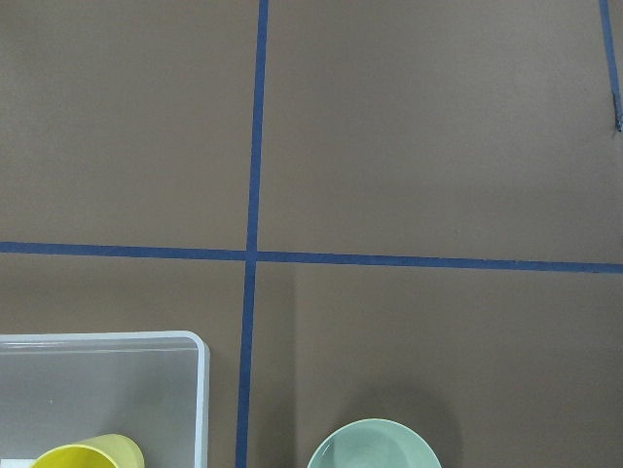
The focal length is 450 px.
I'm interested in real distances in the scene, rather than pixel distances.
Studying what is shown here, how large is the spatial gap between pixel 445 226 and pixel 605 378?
214mm

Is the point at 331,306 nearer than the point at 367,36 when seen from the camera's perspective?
Yes

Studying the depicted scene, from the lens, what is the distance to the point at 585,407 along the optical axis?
1.419ft

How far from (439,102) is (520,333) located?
24.9 centimetres

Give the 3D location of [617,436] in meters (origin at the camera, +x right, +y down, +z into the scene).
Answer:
(0.292, 0.191, 0.429)

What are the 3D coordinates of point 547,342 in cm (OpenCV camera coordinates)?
(23.0, 10.3, 44.2)

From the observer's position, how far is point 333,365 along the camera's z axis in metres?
0.419

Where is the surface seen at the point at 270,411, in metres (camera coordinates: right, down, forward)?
(-0.037, 0.157, 0.406)

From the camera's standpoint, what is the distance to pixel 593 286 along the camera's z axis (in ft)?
1.500

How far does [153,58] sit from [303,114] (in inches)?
6.40

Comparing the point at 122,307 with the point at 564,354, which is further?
the point at 564,354

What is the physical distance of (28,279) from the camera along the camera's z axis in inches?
16.07

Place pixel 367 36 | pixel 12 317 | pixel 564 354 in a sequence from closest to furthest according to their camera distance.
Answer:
pixel 12 317 < pixel 564 354 < pixel 367 36

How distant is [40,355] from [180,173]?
8.04 inches

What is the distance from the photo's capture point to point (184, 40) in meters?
0.468

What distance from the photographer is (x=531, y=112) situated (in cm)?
48.9

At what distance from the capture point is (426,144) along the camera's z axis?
47.0cm

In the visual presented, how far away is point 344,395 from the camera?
0.415 meters

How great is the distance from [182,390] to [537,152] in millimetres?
427

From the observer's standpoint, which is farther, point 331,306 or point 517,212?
point 517,212

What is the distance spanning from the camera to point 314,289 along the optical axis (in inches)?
16.96

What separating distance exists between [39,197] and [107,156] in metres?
0.072

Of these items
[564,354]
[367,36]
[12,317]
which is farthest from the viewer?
[367,36]
